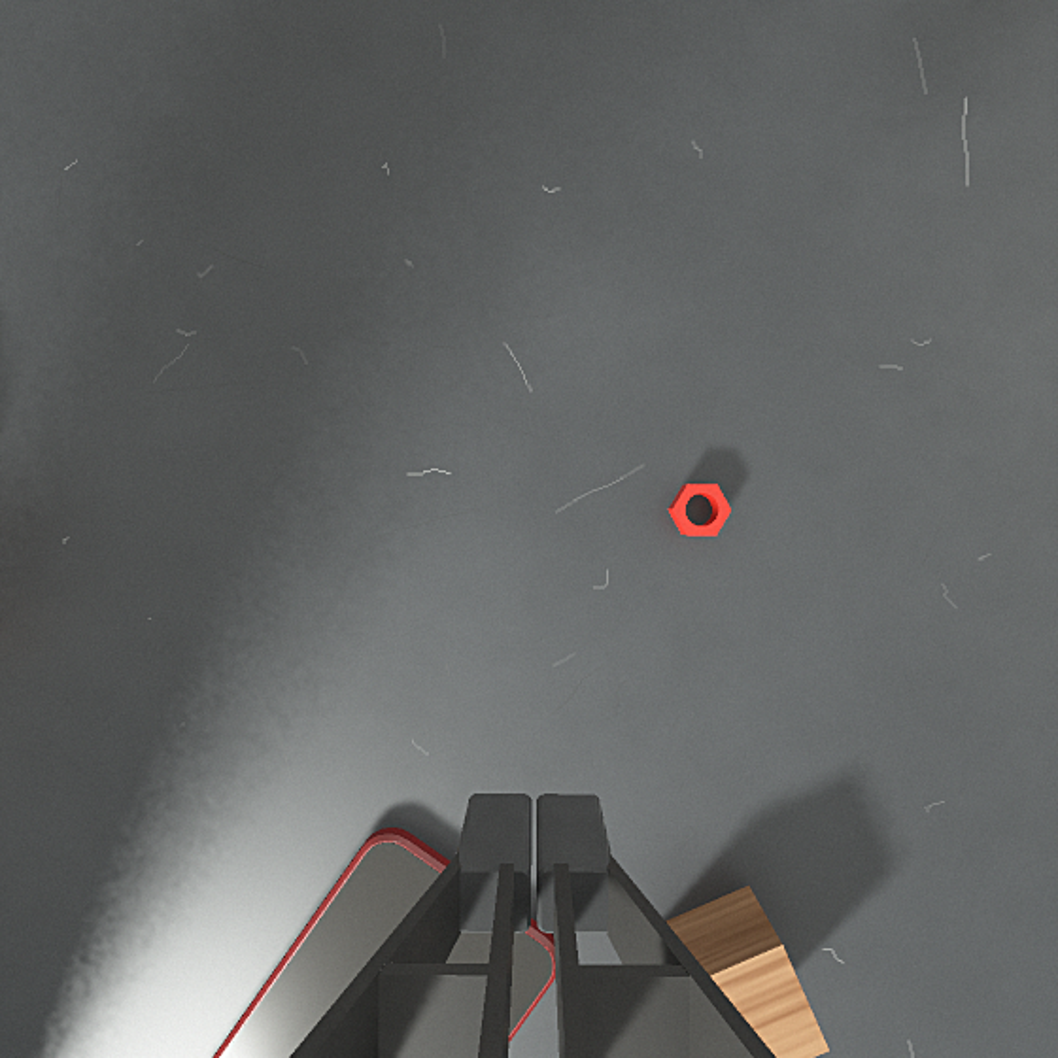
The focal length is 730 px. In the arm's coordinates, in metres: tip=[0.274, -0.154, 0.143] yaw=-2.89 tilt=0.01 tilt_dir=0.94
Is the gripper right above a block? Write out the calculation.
Block: pixel (752, 972)
Going straight down, the gripper lands at: (536, 670)
Gap right in the image ≈ 0.062 m
Gap up in the image ≈ -0.078 m
Image right, in the arm's axes = (cos(yaw), sin(yaw)) = (cos(-2.89), sin(-2.89)) = (-0.969, -0.249)
Image up, in the arm's axes = (-sin(yaw), cos(yaw)) = (0.249, -0.969)
Move = gap right * image right + gap up * image up = 0.062 * (-0.969, -0.249) + (-0.078) * (0.249, -0.969) = (-0.080, 0.060) m
New position = tip + move = (0.274, -0.154) + (-0.080, 0.060) = (0.194, -0.094) m
Length of the move = sqrt((-0.080)^2 + 0.060^2) = 0.100 m
Lined up (within 0.02 m)? 0.100 >= 0.02, so no
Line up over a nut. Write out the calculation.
Nut: pixel (715, 499)
Going straight down, the gripper lands at: (536, 670)
Gap right in the image ≈ 0.056 m
Gap up in the image ≈ 0.056 m
Image right, in the arm's axes = (cos(yaw), sin(yaw)) = (cos(-2.89), sin(-2.89)) = (-0.969, -0.249)
Image up, in the arm's axes = (-sin(yaw), cos(yaw)) = (0.249, -0.969)
Move = gap right * image right + gap up * image up = 0.056 * (-0.969, -0.249) + 0.056 * (0.249, -0.969) = (-0.040, -0.068) m
New position = tip + move = (0.274, -0.154) + (-0.040, -0.068) = (0.234, -0.222) m
Length of the move = sqrt((-0.040)^2 + (-0.068)^2) = 0.079 m
Lined up to begin with (within 0.02 m)? 0.079 >= 0.02, so no
